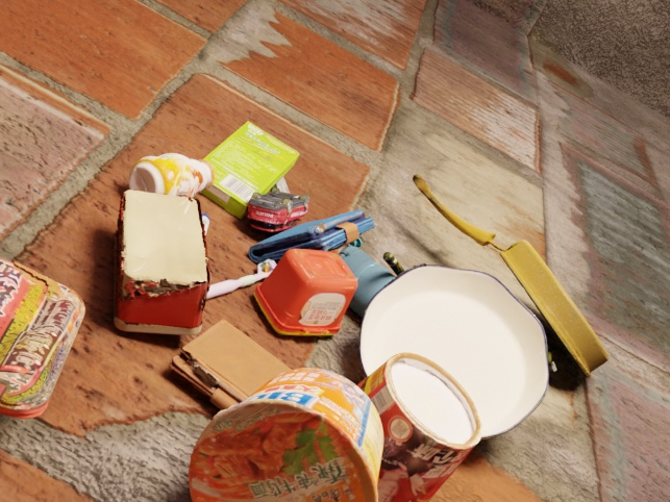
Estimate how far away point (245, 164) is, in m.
1.21
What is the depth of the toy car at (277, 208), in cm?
117.9
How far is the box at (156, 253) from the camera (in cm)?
94.2
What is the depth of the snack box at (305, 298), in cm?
103.6
